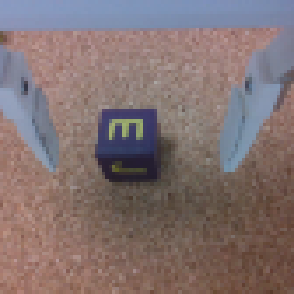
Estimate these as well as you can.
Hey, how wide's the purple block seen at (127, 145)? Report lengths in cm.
3.5 cm
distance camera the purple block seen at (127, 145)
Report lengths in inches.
8.4 in
